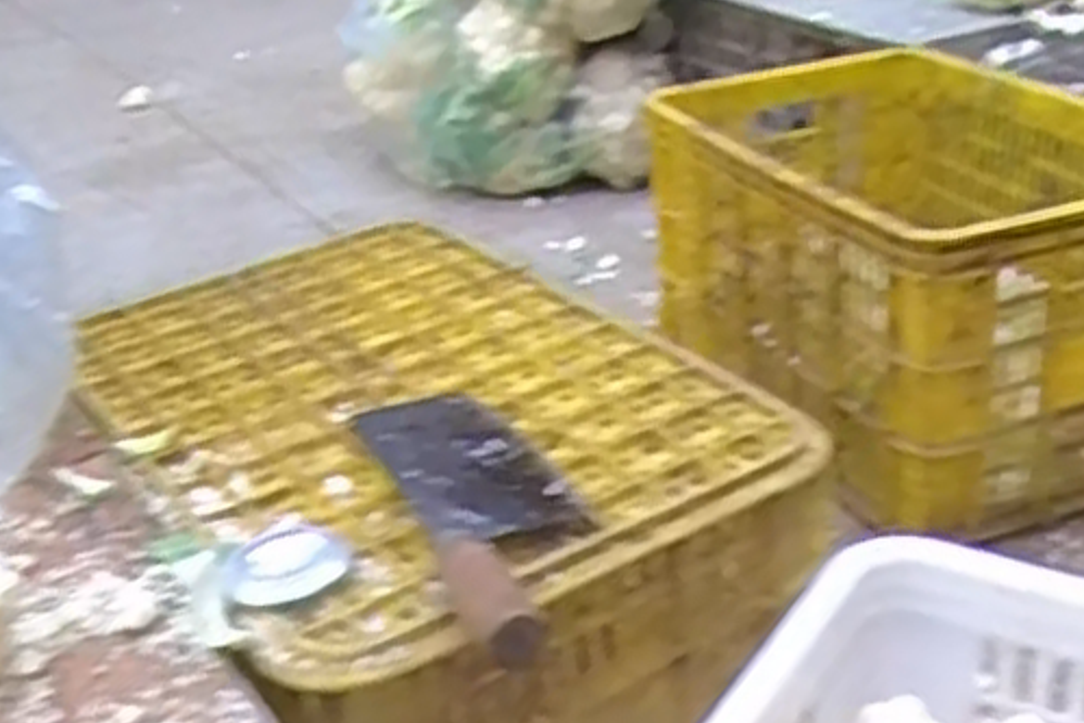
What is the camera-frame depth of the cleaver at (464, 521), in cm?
74.6
